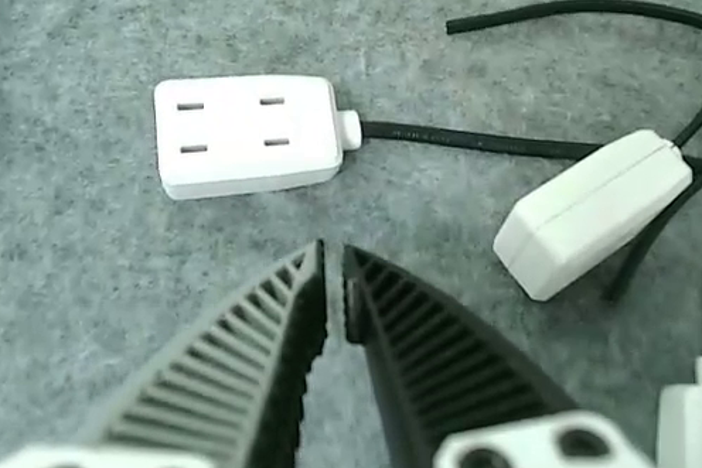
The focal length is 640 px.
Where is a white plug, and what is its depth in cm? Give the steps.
Position in the image: (232, 133)
Opposite edges: (158, 140), (360, 129)
Apparent size = sqrt((360 - 158)**2 + (140 - 129)**2) = 202 px
True size ~ 5.6 cm
Depth = focal length * true size / apparent size = 640 * 5.6 / 202 = 17.7 cm
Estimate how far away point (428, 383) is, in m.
0.086
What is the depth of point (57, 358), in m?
0.172
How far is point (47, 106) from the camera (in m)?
0.199
